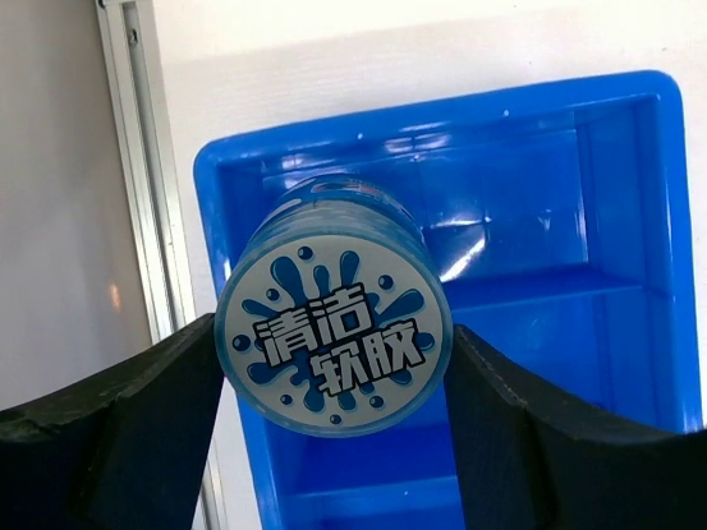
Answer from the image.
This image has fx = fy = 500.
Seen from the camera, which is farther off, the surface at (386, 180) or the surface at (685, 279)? I think the surface at (386, 180).
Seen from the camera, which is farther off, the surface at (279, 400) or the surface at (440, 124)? I think the surface at (440, 124).
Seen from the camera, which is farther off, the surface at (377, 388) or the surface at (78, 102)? I think the surface at (78, 102).
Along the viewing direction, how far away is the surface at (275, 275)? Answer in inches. Approximately 4.9 inches.
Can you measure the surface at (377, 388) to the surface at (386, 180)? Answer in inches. Estimated: 7.0 inches.
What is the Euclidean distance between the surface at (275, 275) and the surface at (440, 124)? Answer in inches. Best guess: 4.5 inches.
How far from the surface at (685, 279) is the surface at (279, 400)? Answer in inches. Approximately 7.0 inches.
